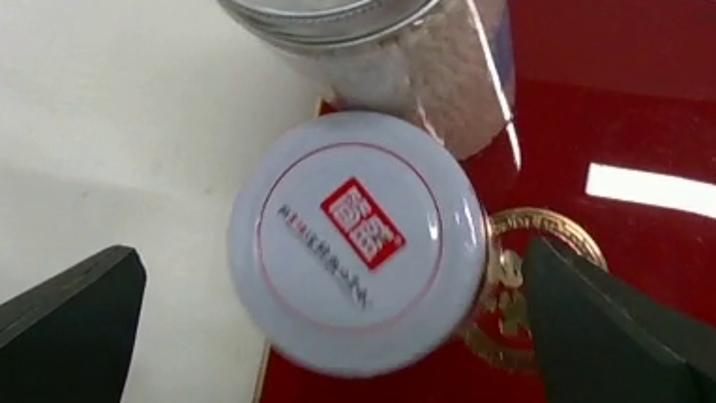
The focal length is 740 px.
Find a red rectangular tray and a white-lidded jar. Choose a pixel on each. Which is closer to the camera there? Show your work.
Red rectangular tray: pixel (675, 143), depth ≈ 25.0 cm
White-lidded jar: pixel (358, 233), depth ≈ 17.1 cm
Depths: 17.1 < 25.0
Closer to the camera: white-lidded jar
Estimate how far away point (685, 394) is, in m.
0.08
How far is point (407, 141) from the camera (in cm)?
17.3
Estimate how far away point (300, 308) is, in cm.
17.2
